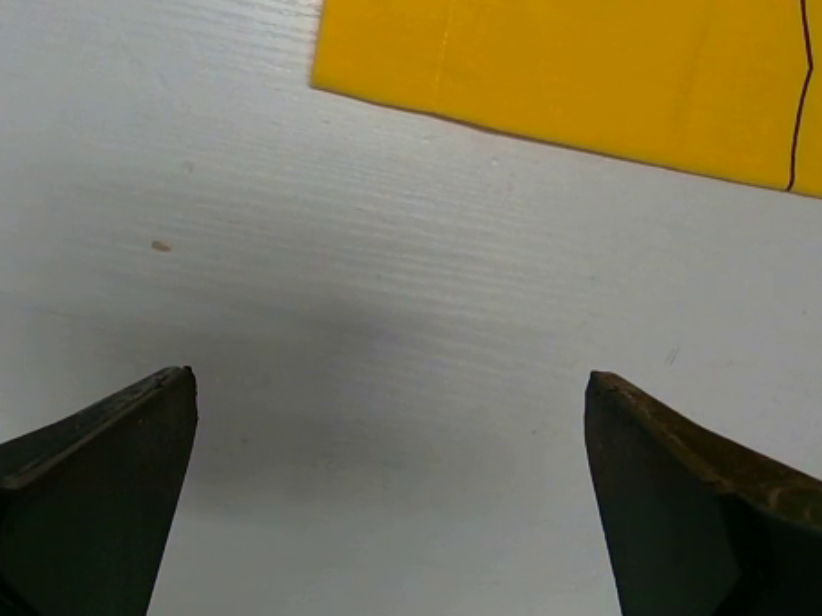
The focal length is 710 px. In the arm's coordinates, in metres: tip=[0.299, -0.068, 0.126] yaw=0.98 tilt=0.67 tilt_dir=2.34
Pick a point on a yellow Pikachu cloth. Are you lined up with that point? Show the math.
Yellow Pikachu cloth: pixel (781, 28)
Spot straight below the gripper: (348, 281)
Gap right in the picture ≈ 0.154 m
Gap up in the picture ≈ 0.090 m
Picture right, in the arm's axes = (cos(yaw), sin(yaw)) = (cos(0.98), sin(0.98)) = (0.557, 0.830)
Picture up, in the arm's axes = (-sin(yaw), cos(yaw)) = (-0.830, 0.557)
Move = gap right × picture right + gap up × picture up = 0.154 × (0.557, 0.830) + 0.090 × (-0.830, 0.557) = (0.011, 0.178) m
New position = tip + move = (0.299, -0.068) + (0.011, 0.178) = (0.310, 0.110) m
Length of the move = √(0.011² + 0.178²) = 0.178 m
Lined up (within 0.02 m)? 0.178 ≥ 0.02, so no
